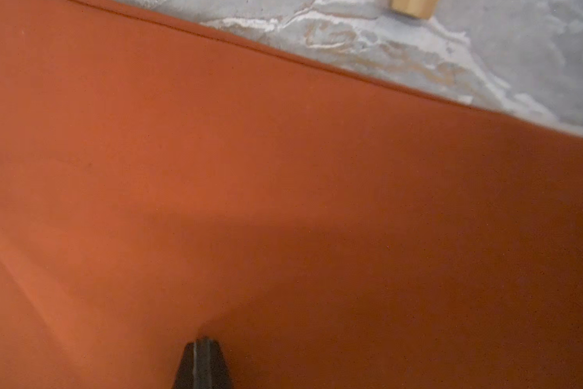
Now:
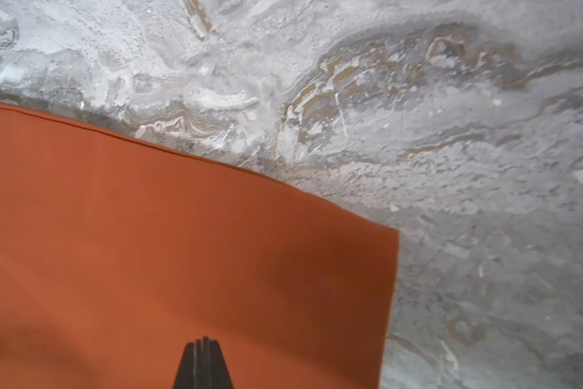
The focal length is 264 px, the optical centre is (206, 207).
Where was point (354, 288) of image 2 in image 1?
out of view
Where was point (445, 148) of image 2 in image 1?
out of view
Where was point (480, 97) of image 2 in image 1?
out of view
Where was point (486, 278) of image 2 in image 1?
out of view
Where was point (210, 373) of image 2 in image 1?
on the gripper
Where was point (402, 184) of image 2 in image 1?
out of view
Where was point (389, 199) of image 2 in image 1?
out of view
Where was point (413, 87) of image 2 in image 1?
out of view
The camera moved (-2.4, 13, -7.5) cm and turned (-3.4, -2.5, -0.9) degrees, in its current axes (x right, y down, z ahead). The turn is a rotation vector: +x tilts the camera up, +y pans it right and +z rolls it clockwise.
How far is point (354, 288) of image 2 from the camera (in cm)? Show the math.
In image 1: out of view, so can't triangulate
Depth ≈ 14.4 cm
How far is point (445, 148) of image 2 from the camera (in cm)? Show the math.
In image 1: out of view, so can't triangulate
Depth ≈ 14.1 cm
